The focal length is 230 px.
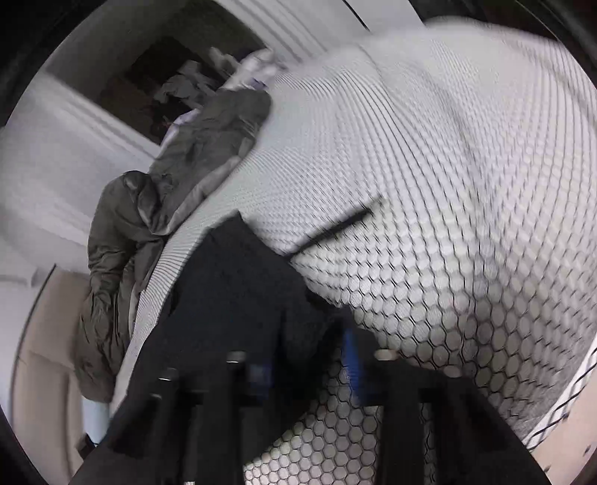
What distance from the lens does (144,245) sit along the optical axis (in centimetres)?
65.5

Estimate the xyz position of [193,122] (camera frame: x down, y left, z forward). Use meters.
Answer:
(-0.552, 0.467, 0.779)

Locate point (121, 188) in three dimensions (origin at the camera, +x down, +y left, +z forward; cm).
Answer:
(-22.6, 65.2, 60.7)

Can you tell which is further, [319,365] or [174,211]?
[174,211]

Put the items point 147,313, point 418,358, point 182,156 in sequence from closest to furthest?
point 418,358, point 147,313, point 182,156

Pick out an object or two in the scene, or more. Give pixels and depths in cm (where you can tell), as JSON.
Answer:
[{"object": "mattress", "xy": [429, 168]}, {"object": "thin black cord", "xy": [336, 228]}, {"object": "duvet", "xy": [123, 239], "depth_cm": 66.2}, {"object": "pants", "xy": [231, 284]}]

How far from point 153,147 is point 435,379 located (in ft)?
6.701

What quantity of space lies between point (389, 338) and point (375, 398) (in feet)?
0.225

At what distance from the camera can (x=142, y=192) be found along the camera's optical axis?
2.132ft

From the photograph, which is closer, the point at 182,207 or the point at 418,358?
the point at 418,358

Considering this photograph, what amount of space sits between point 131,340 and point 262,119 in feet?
2.746

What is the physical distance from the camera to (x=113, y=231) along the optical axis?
637 millimetres

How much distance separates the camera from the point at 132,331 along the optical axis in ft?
2.011

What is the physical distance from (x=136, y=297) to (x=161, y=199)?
0.369 meters

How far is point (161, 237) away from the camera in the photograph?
65.6 cm

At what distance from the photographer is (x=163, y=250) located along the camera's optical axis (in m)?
0.652

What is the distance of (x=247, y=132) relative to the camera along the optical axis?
1.585 feet

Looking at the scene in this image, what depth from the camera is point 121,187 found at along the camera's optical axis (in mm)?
608
